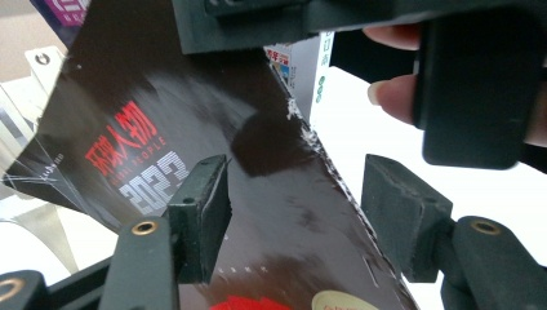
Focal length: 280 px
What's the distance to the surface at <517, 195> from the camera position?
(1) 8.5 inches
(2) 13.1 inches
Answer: 2
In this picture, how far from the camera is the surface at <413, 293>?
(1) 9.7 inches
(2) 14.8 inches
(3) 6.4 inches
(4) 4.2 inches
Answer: 1
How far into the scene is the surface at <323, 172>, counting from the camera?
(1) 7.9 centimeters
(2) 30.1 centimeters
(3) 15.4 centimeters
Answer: 1
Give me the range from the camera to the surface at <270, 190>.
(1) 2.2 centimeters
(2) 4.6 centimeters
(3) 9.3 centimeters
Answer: 3
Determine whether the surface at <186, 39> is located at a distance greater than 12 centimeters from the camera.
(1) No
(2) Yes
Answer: 1
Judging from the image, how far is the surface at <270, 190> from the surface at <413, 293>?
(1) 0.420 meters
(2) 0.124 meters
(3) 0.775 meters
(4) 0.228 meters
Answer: 4
